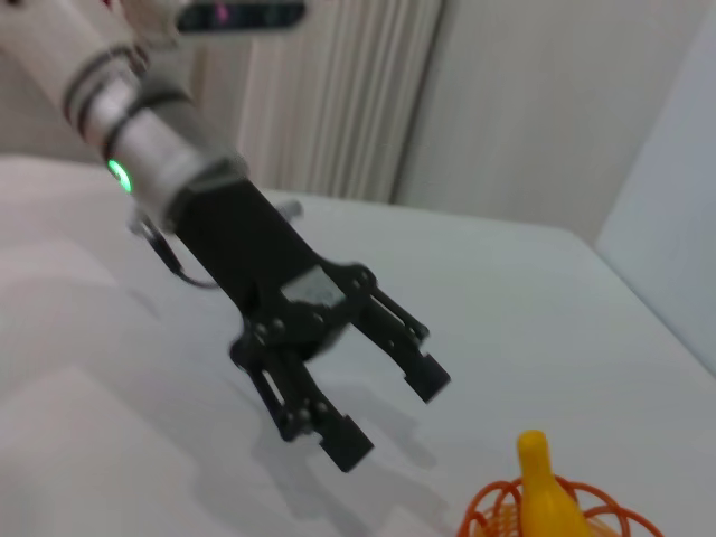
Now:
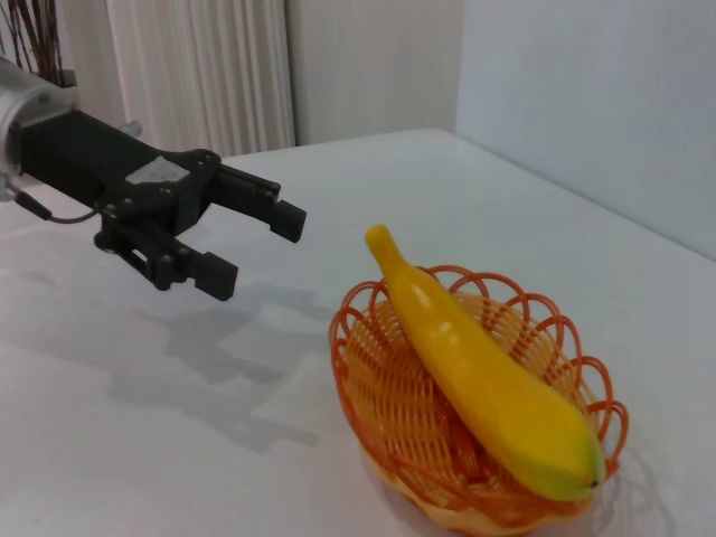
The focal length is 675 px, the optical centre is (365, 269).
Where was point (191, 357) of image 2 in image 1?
[277, 470]
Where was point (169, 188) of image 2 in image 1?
[322, 315]
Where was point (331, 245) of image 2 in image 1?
[443, 358]
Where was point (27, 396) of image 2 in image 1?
[101, 466]
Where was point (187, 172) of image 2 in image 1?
[342, 296]
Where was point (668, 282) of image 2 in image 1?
out of view
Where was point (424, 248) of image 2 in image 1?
[542, 398]
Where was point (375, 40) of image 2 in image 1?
[523, 92]
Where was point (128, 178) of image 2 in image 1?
[283, 290]
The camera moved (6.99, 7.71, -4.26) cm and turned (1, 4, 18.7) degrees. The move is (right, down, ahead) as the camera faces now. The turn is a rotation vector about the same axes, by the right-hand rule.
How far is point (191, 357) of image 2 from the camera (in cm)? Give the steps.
Match in image 1: (277, 470)
Lens distortion: small
With the camera's turn undone = (277, 470) rotated by (-1, -4, -18.7) degrees = (301, 510)
Shift in y = 510 - 357 = 153 px
Pixels from centre = 510 - 269 = 241 px
Depth = (focal length * move down - pixels from centre * move ahead) / shift = (675 * 7.71 - 241 * (-4.26)) / 153 = (5204.25 - (-1026.66)) / 153 = 6230.91 / 153 = 40.7 cm
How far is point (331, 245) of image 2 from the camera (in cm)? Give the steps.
Match in image 1: (443, 358)
Lens distortion: small
With the camera's turn undone = (443, 358) rotated by (-1, -4, -18.7) degrees = (423, 347)
Shift in y = 347 - 245 = 102 px
Pixels from centre = 347 - 269 = 78 px
Depth = (focal length * move down - pixels from centre * move ahead) / shift = (675 * 7.71 - 78 * (-4.26)) / 102 = (5204.25 - (-332.28)) / 102 = 5536.53 / 102 = 54.3 cm
